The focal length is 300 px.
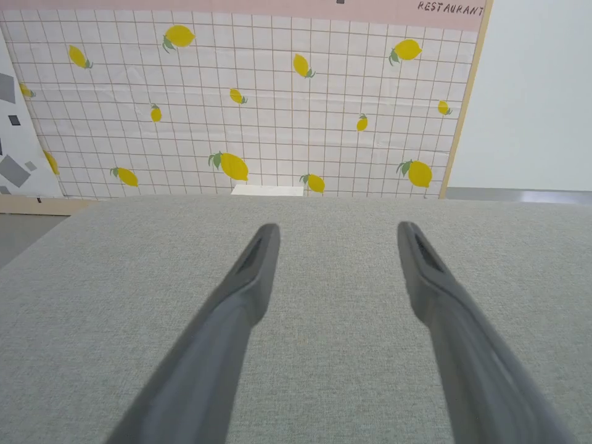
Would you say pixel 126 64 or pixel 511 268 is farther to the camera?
pixel 126 64

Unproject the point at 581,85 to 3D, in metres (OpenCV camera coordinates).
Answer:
(0.971, -0.467, 0.904)

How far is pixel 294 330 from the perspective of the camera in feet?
0.832

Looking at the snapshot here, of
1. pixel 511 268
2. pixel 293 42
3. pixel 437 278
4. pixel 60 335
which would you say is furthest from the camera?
pixel 293 42

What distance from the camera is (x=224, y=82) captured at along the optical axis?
844mm

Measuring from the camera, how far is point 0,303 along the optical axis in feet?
0.953

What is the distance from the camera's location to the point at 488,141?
3.381 feet

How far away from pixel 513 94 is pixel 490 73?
12.2 centimetres

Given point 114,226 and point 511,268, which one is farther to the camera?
point 114,226

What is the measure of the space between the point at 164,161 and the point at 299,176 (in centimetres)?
42.1

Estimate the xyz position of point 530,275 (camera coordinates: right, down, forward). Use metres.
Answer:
(0.242, 0.057, 0.292)

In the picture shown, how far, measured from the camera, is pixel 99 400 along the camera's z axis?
21.3 centimetres

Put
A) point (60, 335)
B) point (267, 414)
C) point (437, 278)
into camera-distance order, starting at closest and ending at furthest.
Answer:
point (437, 278) < point (267, 414) < point (60, 335)

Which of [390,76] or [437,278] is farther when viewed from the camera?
[390,76]

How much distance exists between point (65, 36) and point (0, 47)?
182mm

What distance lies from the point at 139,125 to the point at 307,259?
82.5cm

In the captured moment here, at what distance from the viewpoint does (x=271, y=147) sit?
3.074ft

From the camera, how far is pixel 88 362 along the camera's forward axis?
0.777 ft

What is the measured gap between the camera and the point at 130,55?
82.1 centimetres

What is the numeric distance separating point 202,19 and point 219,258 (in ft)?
2.340

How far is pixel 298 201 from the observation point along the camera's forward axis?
0.447 metres

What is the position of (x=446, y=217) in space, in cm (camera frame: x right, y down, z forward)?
(20.5, -0.5, 39.7)
